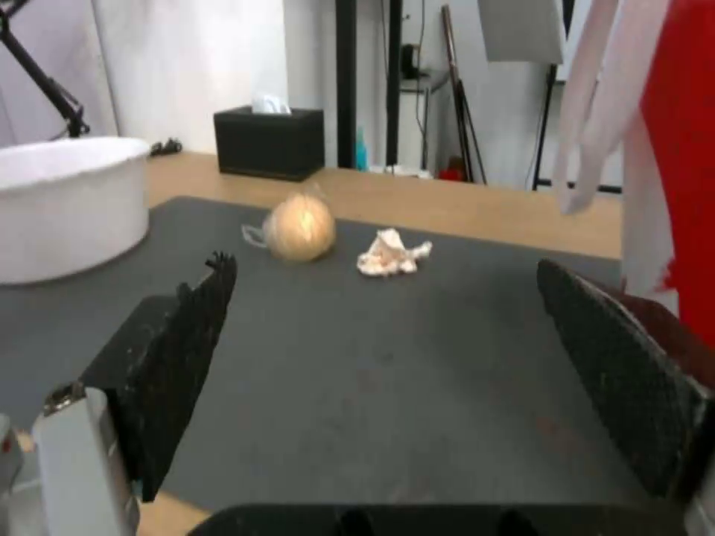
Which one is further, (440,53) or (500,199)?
(440,53)

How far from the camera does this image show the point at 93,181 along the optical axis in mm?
420

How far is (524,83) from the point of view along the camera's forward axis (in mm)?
2573

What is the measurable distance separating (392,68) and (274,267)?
1.075 metres

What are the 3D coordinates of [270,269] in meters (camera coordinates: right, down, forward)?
(-0.107, 0.007, 0.454)

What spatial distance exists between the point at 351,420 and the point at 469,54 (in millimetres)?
2777

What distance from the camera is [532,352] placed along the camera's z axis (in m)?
0.334

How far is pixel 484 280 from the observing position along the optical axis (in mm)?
435

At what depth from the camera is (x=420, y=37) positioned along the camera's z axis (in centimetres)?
248.2

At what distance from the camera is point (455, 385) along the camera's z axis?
0.992ft

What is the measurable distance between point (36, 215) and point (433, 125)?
194.2 centimetres

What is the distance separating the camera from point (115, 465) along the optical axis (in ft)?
0.221

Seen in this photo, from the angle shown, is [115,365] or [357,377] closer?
[115,365]

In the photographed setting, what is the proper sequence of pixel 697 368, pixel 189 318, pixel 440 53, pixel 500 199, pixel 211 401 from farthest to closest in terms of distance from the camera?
pixel 440 53
pixel 500 199
pixel 211 401
pixel 189 318
pixel 697 368

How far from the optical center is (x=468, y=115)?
8.778 feet

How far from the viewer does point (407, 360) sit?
325 millimetres

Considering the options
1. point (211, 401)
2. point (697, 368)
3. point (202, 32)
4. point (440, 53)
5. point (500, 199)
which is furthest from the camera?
point (440, 53)

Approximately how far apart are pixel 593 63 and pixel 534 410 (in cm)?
19.4

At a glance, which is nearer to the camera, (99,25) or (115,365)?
(115,365)

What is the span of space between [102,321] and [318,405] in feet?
0.801

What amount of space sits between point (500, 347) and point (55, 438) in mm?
337

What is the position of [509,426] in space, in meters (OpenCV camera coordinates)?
(0.114, 0.093, 0.269)

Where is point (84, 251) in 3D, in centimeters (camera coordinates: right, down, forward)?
(-32.5, -0.9, 43.3)
